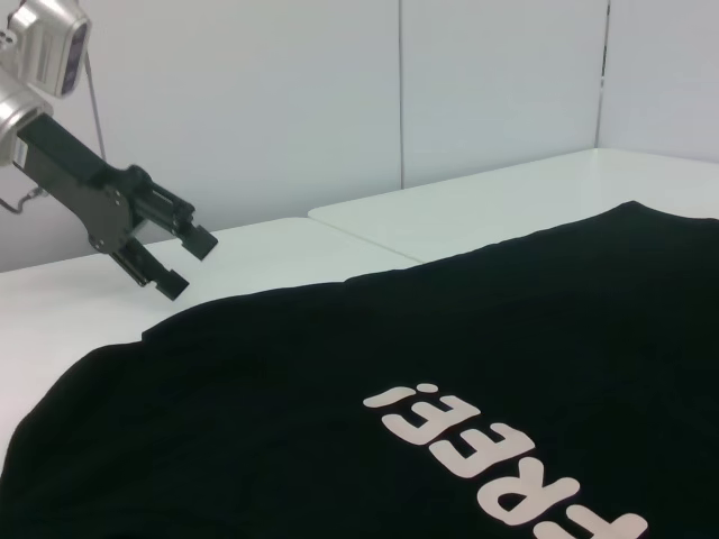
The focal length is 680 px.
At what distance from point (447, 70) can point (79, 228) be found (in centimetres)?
54.7

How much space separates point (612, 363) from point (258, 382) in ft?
0.772

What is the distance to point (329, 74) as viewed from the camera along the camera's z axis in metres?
0.894

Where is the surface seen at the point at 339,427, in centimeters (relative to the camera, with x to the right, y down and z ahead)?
(-1.6, 9.1, 39.5)

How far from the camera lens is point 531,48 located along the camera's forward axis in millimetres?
1060

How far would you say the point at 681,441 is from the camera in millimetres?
370

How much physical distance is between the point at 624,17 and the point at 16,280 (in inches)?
37.92

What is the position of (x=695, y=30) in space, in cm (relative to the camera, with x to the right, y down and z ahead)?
(48.7, -35.5, 101.6)

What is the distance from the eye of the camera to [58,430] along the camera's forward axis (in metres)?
0.401

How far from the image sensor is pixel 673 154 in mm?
1093

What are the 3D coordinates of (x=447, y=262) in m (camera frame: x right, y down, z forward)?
(0.079, -0.008, 0.665)

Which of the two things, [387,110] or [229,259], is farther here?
[387,110]

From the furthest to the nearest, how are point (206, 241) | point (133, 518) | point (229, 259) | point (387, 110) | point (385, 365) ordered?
1. point (387, 110)
2. point (229, 259)
3. point (206, 241)
4. point (385, 365)
5. point (133, 518)

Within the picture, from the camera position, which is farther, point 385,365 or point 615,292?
point 615,292

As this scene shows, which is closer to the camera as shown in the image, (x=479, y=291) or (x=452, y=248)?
(x=479, y=291)

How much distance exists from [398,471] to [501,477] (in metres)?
0.052

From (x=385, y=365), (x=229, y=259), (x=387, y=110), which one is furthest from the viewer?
(x=387, y=110)

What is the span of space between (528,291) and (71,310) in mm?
399

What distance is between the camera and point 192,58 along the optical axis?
79.7 cm

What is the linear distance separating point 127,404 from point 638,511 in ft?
0.965

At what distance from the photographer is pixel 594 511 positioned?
0.318 meters

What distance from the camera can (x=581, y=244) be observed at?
0.703m

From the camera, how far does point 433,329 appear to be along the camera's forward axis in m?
0.519
